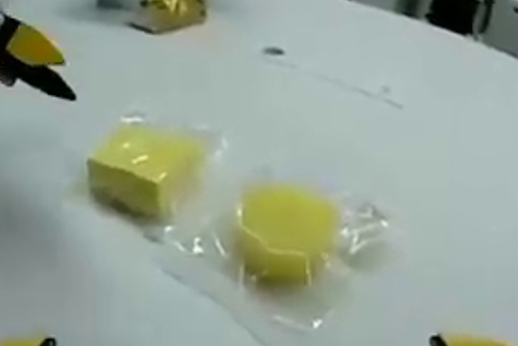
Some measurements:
### Grasp planning: width of the round yellow silicone block?
A) 38 mm
B) 73 mm
B

### Range to the round yellow silicone block?
A) 283 mm
B) 610 mm
C) 1313 mm
A

